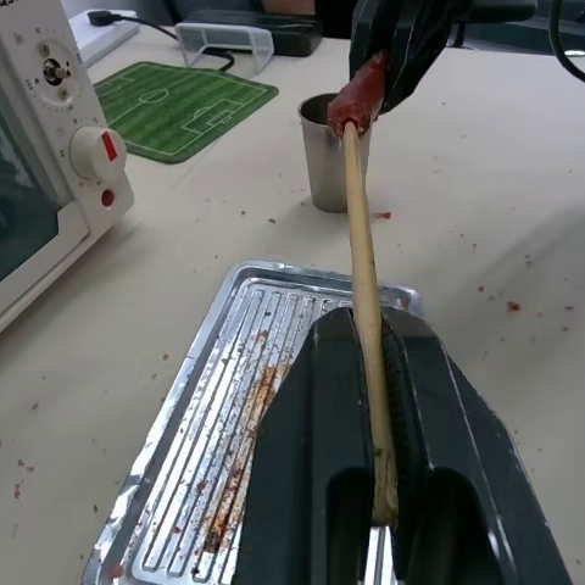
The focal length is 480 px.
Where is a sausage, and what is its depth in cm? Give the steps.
Position in the image: (358, 102)
Edges: (347, 83), (380, 108)
Size in pixels = √((380 - 347)² + (108 - 83)²) = 41 px
Physical size ≈ 1.5 cm
Depth = focal length · physical size / size in pixels = 480 · 1.5 / 41 = 17.6 cm
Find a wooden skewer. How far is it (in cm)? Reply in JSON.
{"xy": [385, 508], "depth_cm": 6.7}
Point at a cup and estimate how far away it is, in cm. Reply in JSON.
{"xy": [323, 146], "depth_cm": 36.9}
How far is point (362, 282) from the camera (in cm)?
9.4
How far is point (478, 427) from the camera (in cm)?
6.5
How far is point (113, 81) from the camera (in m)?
0.63
